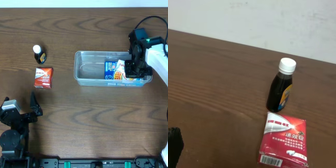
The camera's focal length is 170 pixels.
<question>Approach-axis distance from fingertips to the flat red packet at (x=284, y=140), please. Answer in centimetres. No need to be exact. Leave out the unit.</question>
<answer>11</answer>
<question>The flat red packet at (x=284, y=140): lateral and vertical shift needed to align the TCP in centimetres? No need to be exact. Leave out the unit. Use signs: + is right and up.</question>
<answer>+4, -13</answer>
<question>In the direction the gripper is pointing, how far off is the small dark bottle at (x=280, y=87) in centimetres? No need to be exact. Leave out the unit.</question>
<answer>21</answer>
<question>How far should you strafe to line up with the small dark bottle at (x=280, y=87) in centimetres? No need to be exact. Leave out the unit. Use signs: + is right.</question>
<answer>+4</answer>
